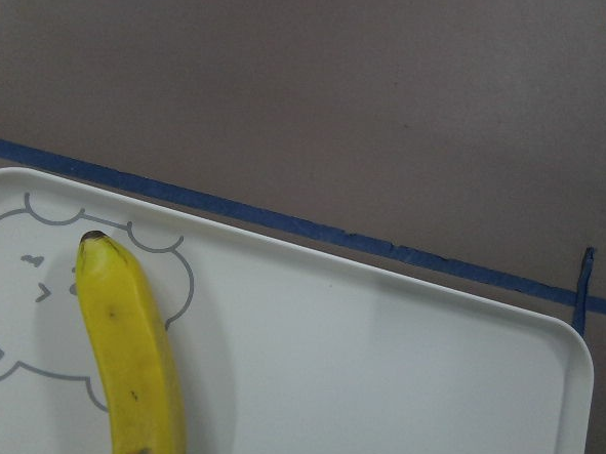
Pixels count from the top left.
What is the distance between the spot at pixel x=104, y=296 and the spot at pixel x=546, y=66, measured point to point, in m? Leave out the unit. 0.320
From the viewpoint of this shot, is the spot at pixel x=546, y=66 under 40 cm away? Yep.
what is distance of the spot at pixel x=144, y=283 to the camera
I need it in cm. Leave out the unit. 23.4
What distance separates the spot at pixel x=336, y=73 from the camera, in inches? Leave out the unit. 11.8
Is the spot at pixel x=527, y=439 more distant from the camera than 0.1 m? Yep.
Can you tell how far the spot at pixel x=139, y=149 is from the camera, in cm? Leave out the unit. 27.1
